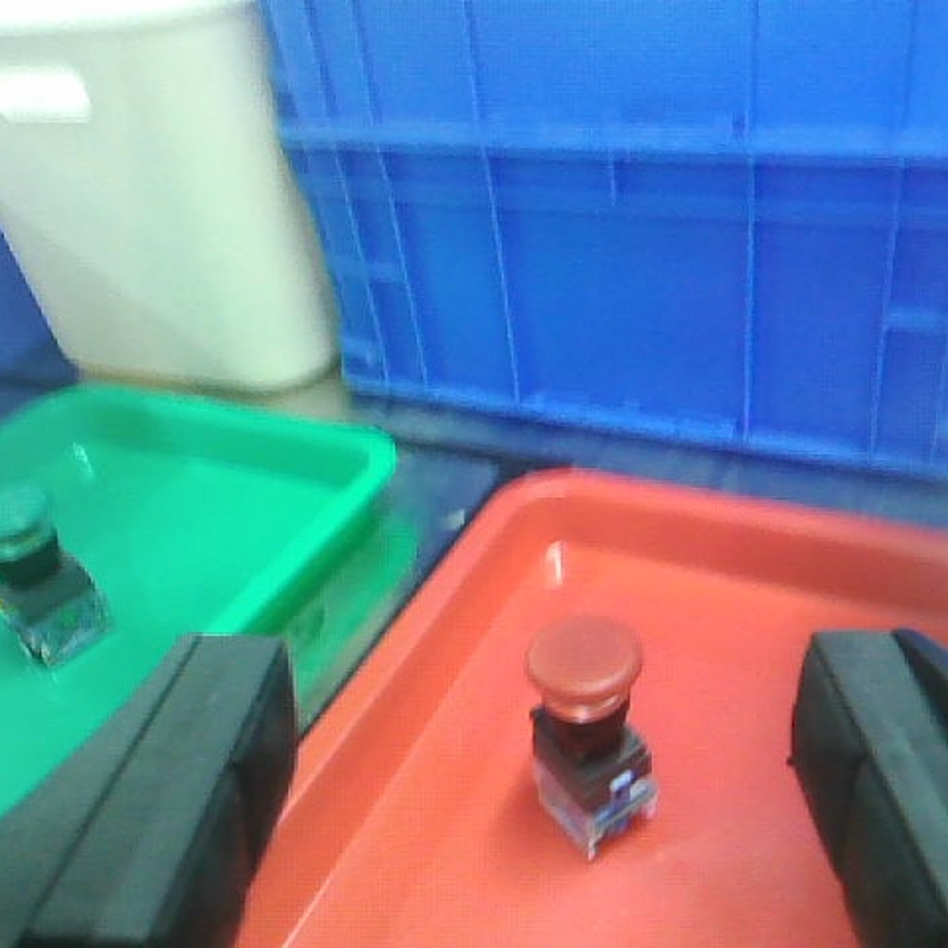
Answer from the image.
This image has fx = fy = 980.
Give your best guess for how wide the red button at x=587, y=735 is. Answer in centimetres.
Just about 3.5 centimetres.
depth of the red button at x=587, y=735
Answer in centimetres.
Looks like 31.4 centimetres.
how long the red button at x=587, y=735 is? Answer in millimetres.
around 78 millimetres
